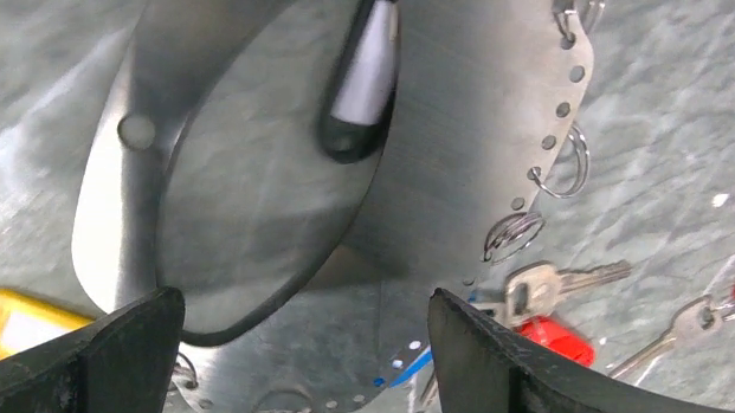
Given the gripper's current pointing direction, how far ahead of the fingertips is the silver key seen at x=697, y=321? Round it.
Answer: 1 inch
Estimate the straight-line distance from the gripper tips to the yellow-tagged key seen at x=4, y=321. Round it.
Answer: 3 inches
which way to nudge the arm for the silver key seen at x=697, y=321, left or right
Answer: Right
